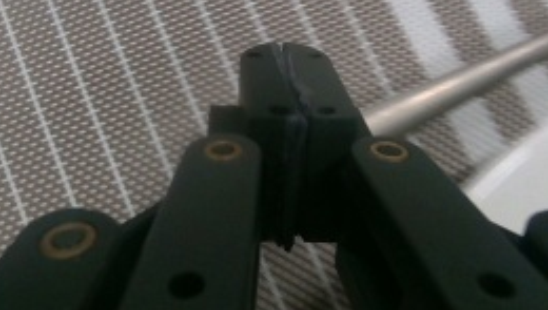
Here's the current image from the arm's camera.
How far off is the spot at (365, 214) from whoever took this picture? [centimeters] The depth is 7.5 centimeters.
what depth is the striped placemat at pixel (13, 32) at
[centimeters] About 11.7 centimeters from the camera.
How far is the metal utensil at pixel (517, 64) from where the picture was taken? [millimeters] It's 131 millimeters away.
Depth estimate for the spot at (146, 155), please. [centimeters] I'd say 11.7 centimeters.
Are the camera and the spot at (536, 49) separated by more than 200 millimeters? no
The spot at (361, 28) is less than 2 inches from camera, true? no
